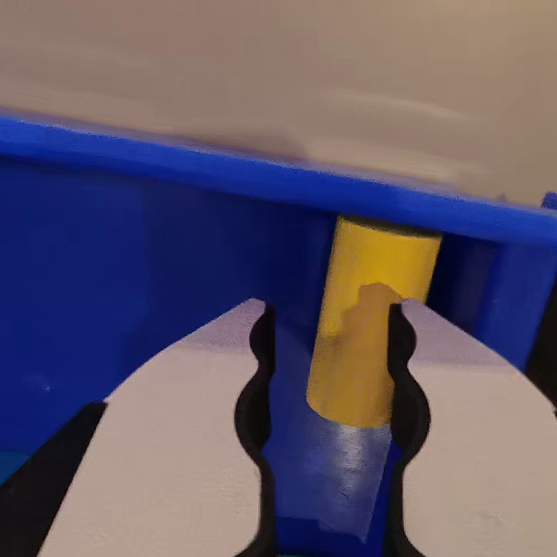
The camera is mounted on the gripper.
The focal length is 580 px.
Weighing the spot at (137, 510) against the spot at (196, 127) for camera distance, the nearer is the spot at (137, 510).
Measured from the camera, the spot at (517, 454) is eight centimetres away.
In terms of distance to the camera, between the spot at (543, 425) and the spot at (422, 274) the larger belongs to the spot at (422, 274).
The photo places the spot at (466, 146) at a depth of seventeen centimetres.
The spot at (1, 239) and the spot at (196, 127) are seven centimetres apart.
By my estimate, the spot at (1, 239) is twenty centimetres from the camera.
